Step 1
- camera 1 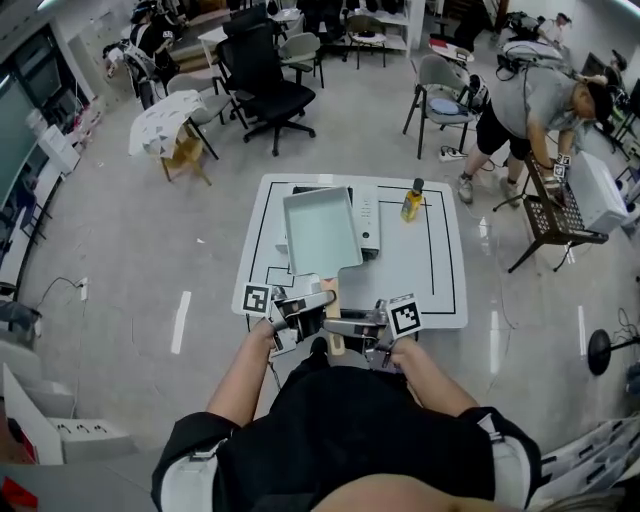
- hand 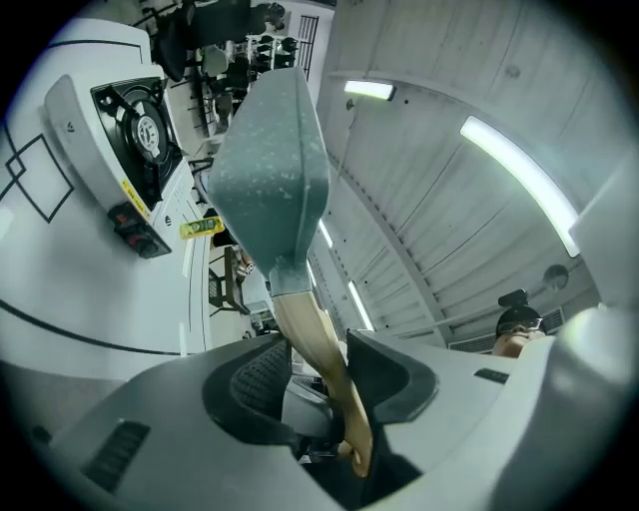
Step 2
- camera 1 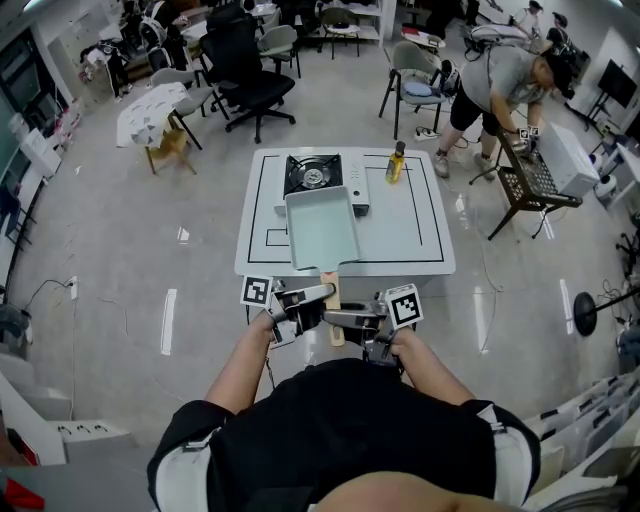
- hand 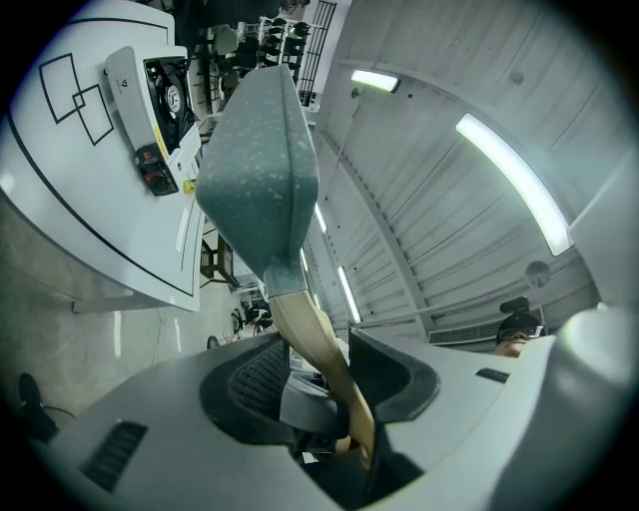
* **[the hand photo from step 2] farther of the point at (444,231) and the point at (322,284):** The point at (322,284)
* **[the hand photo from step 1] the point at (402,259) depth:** 6.6 feet
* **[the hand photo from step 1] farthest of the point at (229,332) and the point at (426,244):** The point at (229,332)
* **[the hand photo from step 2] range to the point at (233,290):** 11.7 feet
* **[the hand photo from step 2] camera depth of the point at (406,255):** 6.7 feet
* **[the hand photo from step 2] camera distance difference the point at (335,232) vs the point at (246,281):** 7.2 feet
